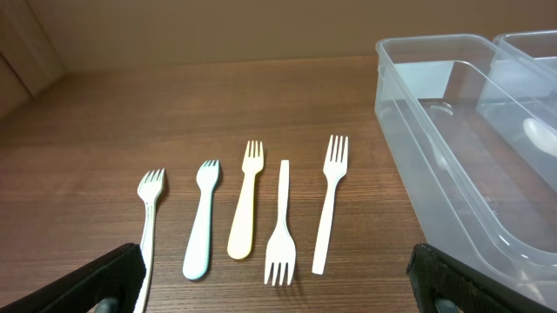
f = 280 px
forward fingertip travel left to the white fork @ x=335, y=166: 22.6 cm
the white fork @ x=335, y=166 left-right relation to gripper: Right
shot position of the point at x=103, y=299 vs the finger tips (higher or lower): Lower
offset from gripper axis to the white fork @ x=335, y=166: Right 6.8 cm and down 8.6 cm
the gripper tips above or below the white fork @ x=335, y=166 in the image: Below
